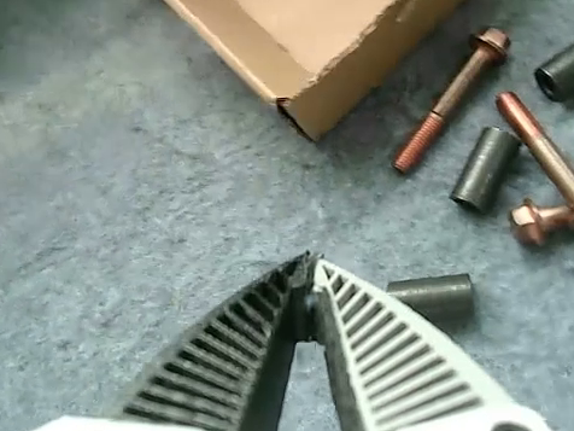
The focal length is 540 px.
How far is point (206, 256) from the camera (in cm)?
26.0
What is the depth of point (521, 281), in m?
0.22
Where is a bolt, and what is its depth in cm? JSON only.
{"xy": [488, 44], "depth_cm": 23.7}
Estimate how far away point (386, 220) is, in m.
0.24
